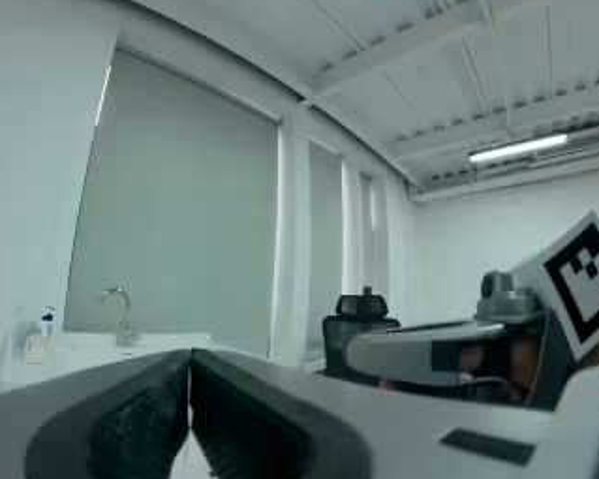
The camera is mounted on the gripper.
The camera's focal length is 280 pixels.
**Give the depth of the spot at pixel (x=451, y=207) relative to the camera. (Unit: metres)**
4.875 metres

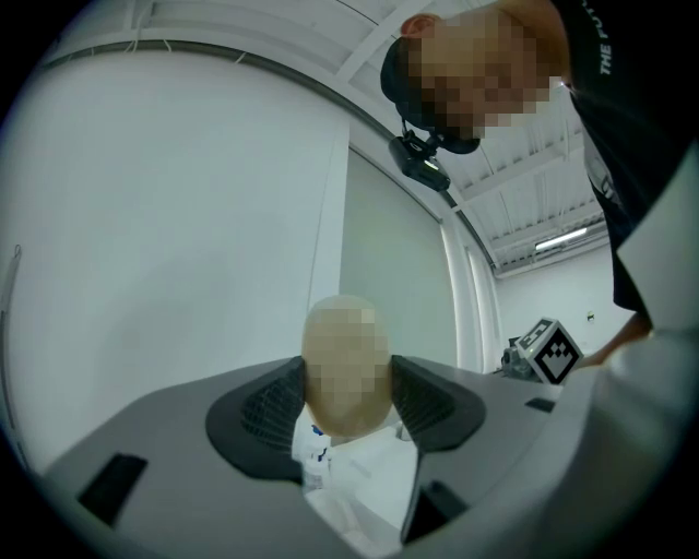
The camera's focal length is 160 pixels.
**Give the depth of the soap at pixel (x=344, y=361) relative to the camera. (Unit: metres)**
0.081 metres

